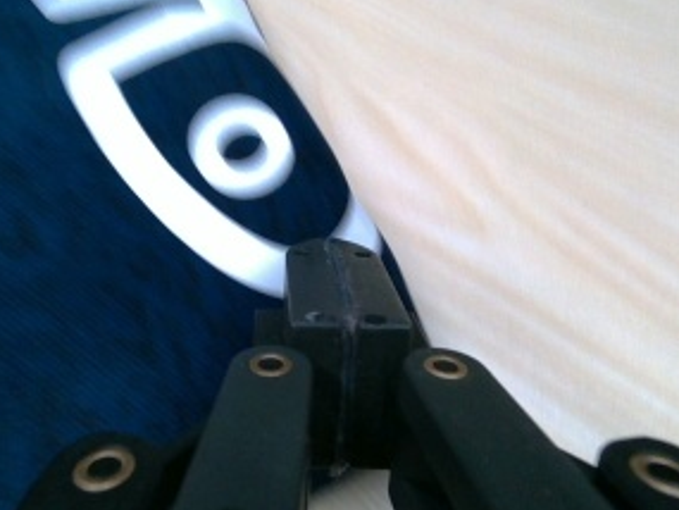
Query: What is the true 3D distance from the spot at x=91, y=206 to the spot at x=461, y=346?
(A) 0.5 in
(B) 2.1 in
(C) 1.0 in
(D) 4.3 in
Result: (D) 4.3 in
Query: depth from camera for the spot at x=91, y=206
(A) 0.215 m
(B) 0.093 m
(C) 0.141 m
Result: (C) 0.141 m
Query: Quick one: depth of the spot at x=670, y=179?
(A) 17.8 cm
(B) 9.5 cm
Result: (A) 17.8 cm
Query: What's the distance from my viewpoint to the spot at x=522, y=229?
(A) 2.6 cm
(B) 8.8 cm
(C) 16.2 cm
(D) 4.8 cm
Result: (C) 16.2 cm
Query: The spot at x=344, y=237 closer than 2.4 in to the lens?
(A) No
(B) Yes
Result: (A) No
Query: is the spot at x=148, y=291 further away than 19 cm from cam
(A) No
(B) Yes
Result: (A) No
